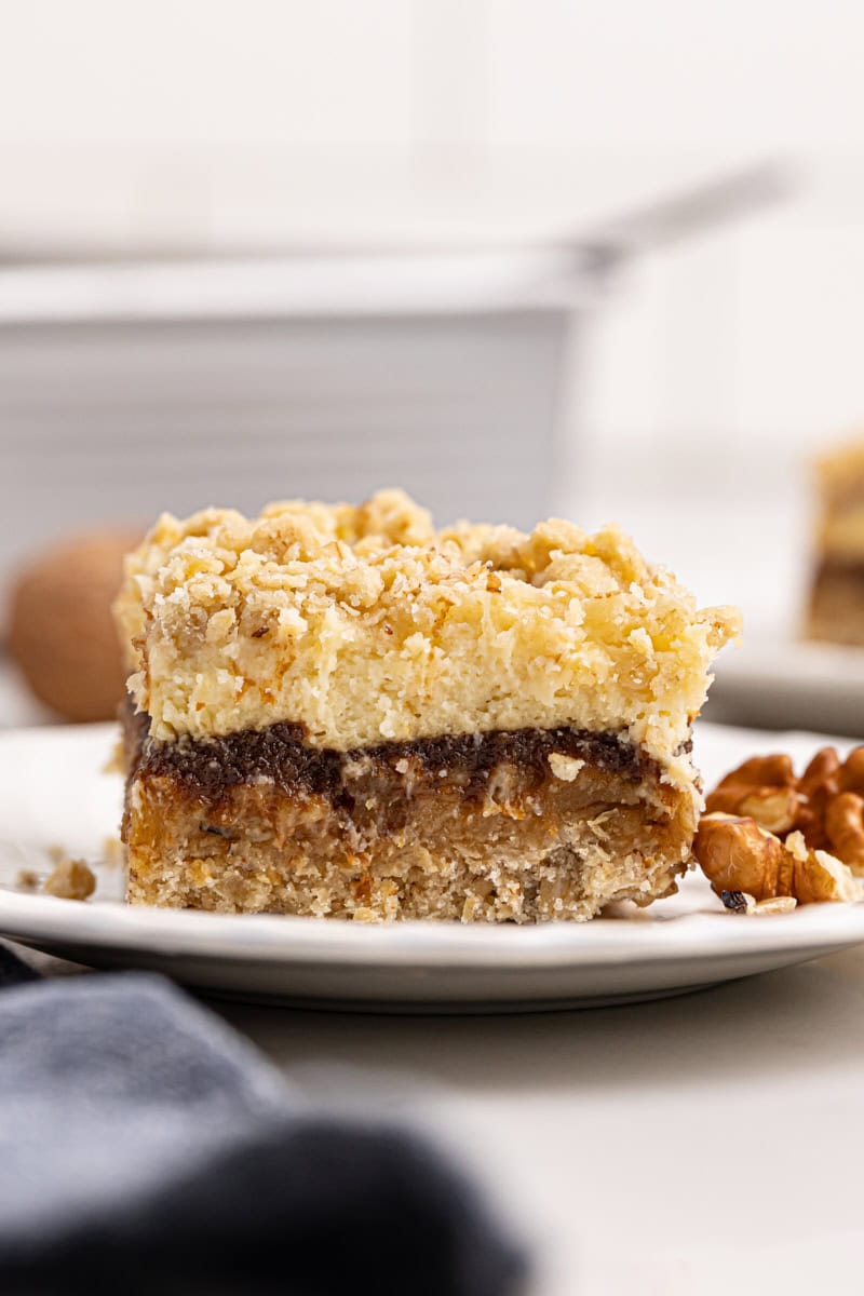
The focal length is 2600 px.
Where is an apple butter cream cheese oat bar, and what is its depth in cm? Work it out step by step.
Position in the image: (407, 714)
Edge pixels: (132, 704), (687, 730)
Size in pixels = sqrt((687 - 132)**2 + (730 - 704)**2) = 556 px
True size ~ 5.6 cm
Depth = focal length * true size / size in pixels = 2600 * 5.6 / 556 = 26.2 cm
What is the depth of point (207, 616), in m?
0.260
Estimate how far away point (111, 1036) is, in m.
0.210
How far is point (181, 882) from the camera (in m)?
0.262
